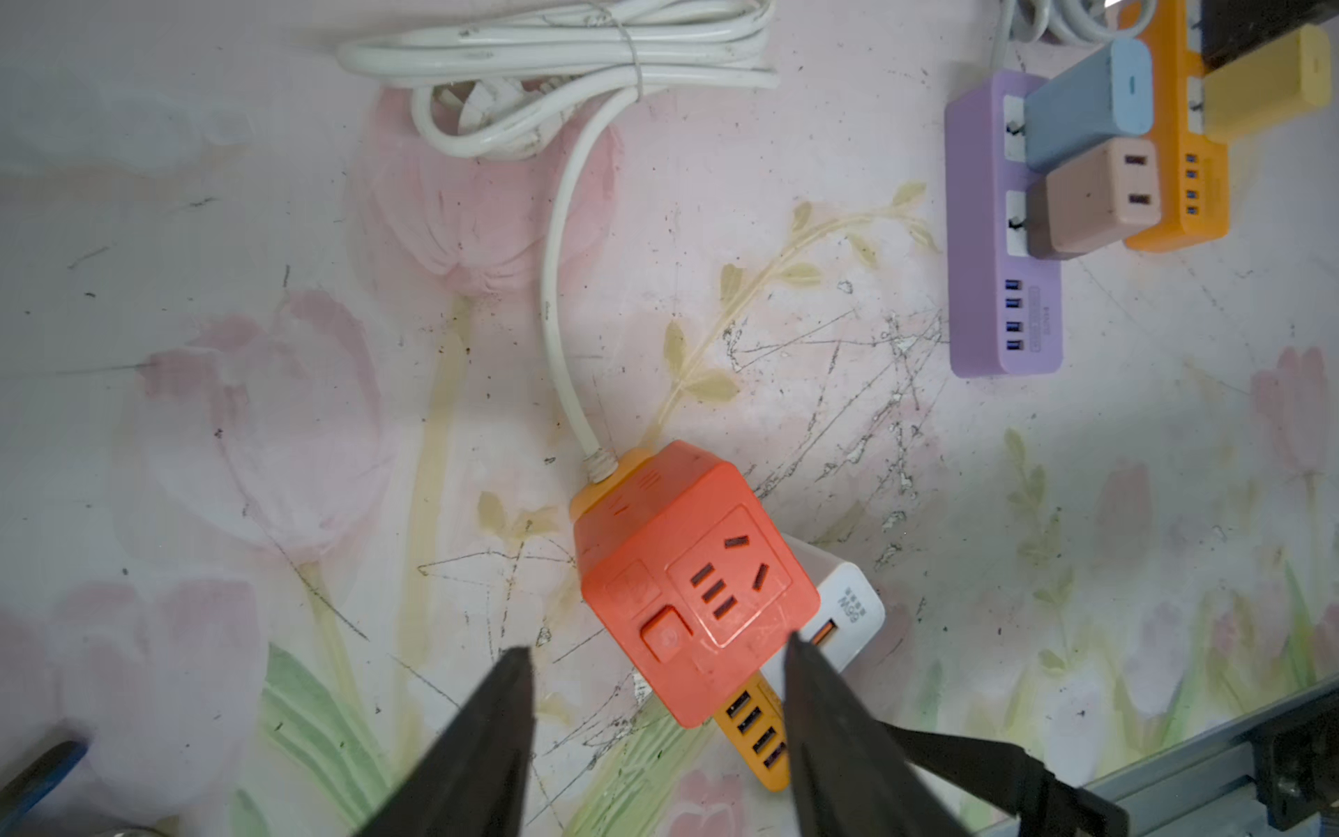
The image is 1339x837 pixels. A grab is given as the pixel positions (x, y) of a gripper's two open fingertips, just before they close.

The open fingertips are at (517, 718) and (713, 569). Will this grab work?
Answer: No

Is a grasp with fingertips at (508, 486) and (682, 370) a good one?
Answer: No

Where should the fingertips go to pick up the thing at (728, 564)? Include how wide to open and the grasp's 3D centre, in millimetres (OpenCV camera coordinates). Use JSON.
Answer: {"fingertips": [[580, 634], [752, 473]], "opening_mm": 84, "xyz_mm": [4, 49, 174]}

